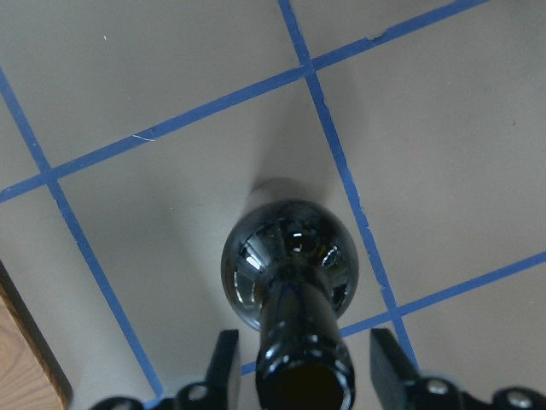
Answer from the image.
d(point (479,190), the wine seen at (290,257)): 24.7 cm
which nearer the wine seen at (290,257) or point (8,183): the wine seen at (290,257)
point (200,114) → point (421,246) length: 23.3 cm
point (479,190) depth (from camera): 35.9 cm
